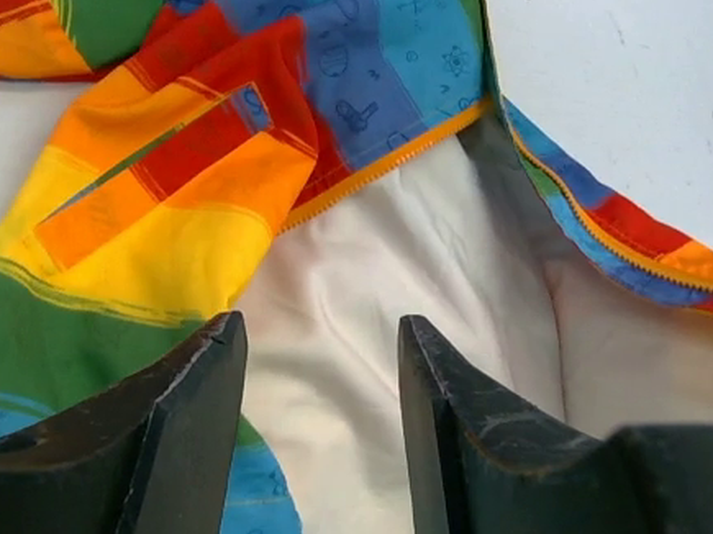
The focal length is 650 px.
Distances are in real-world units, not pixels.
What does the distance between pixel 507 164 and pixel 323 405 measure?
194 mm

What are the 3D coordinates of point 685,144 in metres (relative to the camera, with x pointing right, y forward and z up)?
(0.298, 0.583, 0.111)

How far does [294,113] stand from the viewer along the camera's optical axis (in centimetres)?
33.7

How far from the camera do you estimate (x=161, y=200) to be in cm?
31.1

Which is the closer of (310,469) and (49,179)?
(49,179)

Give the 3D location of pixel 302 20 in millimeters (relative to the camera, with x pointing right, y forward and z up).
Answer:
(-29, 336, 130)

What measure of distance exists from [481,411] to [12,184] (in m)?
0.293

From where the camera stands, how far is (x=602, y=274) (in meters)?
0.337

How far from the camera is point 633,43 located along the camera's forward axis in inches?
23.21

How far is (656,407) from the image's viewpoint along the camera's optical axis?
33.2 centimetres

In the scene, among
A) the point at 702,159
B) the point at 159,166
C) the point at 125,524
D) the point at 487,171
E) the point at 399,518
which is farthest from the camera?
the point at 702,159

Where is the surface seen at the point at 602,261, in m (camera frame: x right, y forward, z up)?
(0.129, 0.340, 0.003)

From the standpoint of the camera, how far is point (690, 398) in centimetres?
31.7

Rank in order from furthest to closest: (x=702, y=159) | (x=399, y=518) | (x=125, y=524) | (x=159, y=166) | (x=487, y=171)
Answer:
(x=702, y=159)
(x=487, y=171)
(x=399, y=518)
(x=159, y=166)
(x=125, y=524)

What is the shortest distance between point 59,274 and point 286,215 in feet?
0.351

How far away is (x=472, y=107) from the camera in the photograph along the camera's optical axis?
0.390 meters

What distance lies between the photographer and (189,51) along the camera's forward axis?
317 mm

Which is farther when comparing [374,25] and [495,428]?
[374,25]

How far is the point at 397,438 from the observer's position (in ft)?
1.153

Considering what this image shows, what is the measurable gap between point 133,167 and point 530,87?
0.326 m

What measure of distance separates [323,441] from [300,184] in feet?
0.438

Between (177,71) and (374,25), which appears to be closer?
(177,71)

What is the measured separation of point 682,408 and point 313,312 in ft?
0.619
